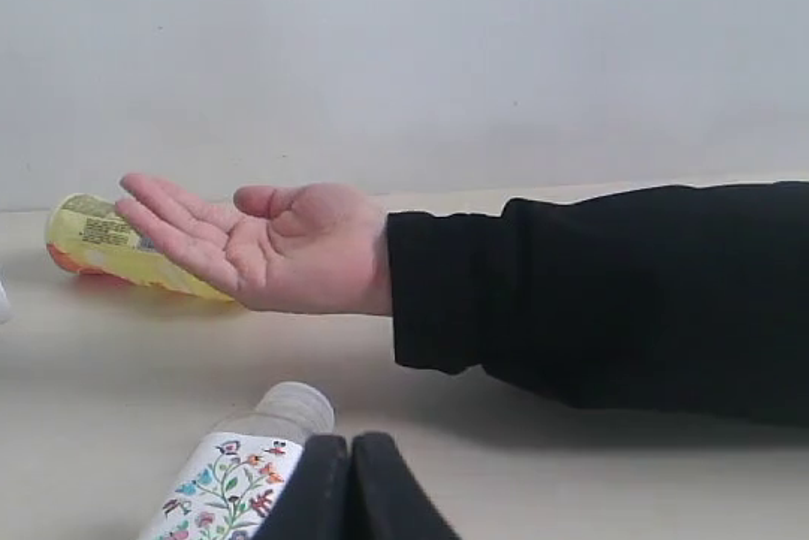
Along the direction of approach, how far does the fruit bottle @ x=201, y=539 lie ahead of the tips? 125 millimetres
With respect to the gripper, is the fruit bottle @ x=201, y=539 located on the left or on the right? left
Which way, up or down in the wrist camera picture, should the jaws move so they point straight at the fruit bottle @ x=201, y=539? down
